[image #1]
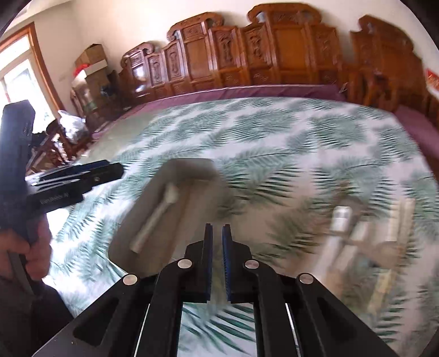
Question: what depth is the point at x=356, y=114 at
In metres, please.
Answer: It's roughly 0.393 metres from the lens.

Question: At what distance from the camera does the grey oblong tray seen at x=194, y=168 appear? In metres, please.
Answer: Somewhere near 0.309 metres.

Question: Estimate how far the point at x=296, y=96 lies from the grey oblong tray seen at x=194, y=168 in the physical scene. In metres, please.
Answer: Somewhere around 0.807 metres.

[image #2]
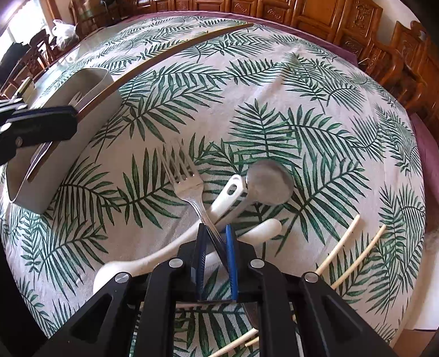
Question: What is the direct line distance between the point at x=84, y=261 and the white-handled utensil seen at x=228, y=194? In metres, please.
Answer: About 0.157 metres, straight-line.

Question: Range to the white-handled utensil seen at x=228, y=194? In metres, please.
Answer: Roughly 0.136 metres.

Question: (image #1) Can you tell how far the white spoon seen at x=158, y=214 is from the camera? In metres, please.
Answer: Its depth is about 0.285 metres.

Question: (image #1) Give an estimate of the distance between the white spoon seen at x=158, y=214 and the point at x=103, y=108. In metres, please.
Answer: I get 1.813 metres.

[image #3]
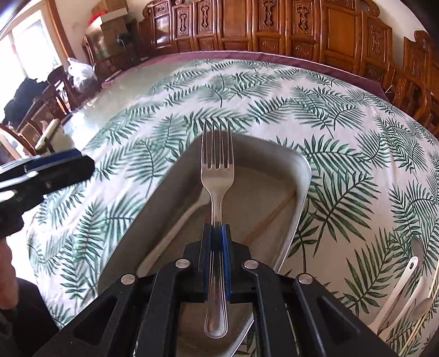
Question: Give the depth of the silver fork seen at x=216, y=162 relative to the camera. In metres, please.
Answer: 0.151 metres, roughly.

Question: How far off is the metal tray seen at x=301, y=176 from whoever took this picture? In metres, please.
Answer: Close to 0.158 metres.

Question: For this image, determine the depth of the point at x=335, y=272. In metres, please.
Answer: It's roughly 0.128 metres from the lens.

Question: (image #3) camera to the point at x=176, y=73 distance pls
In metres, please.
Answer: That's 0.490 metres.

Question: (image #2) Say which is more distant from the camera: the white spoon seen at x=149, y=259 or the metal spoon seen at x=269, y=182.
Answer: The metal spoon is further.

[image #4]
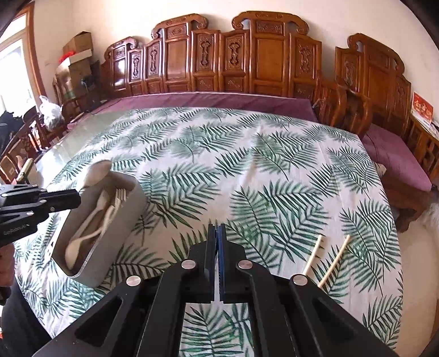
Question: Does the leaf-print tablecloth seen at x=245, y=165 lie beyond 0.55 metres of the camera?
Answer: No.

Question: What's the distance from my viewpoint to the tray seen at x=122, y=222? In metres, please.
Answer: Roughly 0.241 metres.

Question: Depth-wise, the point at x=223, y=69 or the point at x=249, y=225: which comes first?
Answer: Pretty sure it's the point at x=249, y=225.

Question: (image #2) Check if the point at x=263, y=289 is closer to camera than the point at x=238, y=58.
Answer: Yes.

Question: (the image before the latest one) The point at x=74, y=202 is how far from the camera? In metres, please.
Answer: The depth is 0.230 metres.

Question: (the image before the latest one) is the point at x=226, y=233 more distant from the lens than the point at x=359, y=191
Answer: No.

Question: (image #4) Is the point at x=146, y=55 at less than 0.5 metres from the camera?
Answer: No.

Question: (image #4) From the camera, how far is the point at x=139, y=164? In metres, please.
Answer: Close to 0.400 metres.

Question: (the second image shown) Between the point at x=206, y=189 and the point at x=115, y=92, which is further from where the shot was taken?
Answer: The point at x=115, y=92, by depth.

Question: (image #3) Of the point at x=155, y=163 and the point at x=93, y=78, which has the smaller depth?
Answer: I'd say the point at x=155, y=163.

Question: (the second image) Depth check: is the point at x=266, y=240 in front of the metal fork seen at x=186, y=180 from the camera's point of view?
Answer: Yes.

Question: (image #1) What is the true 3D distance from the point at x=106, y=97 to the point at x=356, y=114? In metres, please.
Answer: It comes to 2.015 metres.

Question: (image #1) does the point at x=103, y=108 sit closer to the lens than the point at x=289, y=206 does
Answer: No.

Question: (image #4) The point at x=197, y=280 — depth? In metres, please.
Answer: Roughly 0.071 metres.

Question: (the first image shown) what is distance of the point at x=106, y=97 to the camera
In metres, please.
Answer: 1.413 metres.

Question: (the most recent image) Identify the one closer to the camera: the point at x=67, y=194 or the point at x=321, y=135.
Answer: the point at x=67, y=194

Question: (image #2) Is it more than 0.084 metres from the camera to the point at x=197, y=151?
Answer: Yes.

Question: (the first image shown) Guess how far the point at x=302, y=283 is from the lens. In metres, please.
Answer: 0.061 metres or so.

